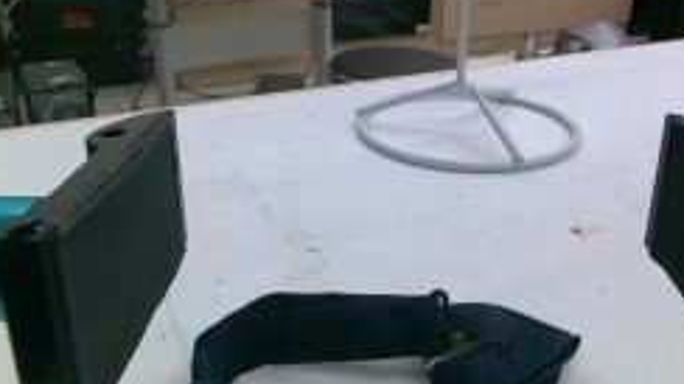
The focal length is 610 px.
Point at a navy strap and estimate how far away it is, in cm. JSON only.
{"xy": [494, 354], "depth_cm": 16.4}
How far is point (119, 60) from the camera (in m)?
2.643
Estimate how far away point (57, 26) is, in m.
2.499
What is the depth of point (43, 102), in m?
1.504
